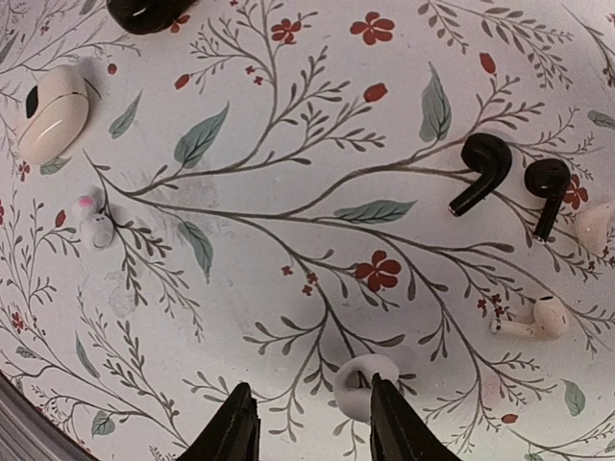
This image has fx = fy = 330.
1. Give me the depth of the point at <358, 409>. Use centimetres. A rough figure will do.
11 centimeters
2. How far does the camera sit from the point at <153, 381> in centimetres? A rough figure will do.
14 centimeters
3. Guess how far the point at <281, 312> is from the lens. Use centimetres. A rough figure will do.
12 centimeters
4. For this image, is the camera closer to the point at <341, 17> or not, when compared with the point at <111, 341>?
yes
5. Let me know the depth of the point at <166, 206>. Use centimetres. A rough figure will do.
13 centimeters
